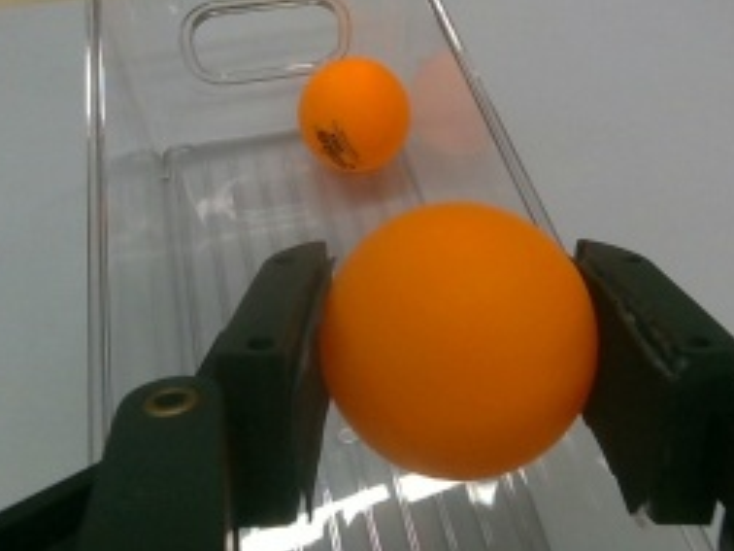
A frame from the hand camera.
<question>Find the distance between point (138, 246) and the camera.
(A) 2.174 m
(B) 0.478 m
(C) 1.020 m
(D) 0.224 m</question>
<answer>(D) 0.224 m</answer>
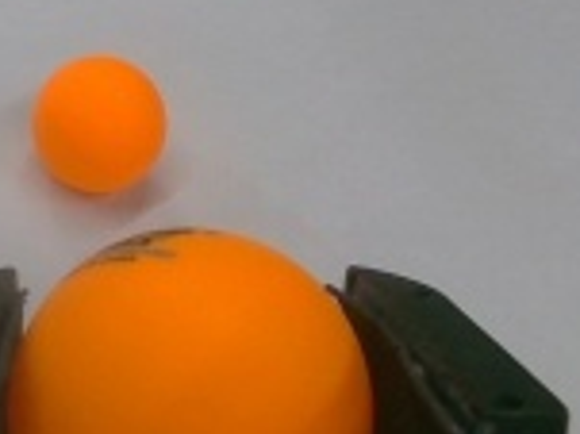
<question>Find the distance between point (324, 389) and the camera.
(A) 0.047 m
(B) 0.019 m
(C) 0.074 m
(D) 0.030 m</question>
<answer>(C) 0.074 m</answer>
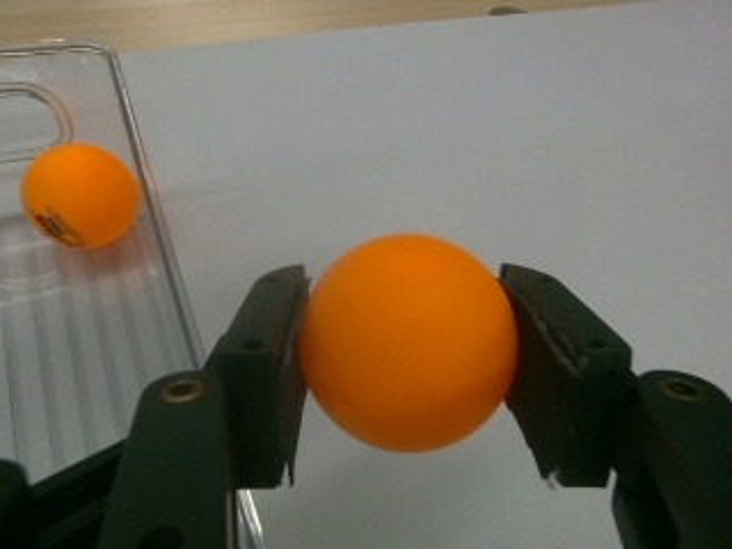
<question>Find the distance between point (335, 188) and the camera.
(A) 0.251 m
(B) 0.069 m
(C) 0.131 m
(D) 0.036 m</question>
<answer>(A) 0.251 m</answer>
